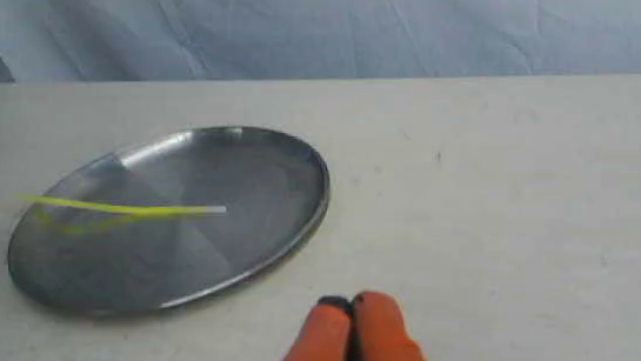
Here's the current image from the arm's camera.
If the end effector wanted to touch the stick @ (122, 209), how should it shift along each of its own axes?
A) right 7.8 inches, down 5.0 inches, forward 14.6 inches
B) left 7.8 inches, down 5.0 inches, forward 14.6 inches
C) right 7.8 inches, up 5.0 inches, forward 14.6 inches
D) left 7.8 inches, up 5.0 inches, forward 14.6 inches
B
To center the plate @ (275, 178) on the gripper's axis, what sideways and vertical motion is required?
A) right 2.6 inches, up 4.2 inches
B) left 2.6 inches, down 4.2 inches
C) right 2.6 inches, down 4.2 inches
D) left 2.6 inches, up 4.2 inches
B
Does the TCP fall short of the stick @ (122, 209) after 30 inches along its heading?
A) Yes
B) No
B
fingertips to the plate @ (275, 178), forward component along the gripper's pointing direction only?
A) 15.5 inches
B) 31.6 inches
A
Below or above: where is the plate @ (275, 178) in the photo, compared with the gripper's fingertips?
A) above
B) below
A
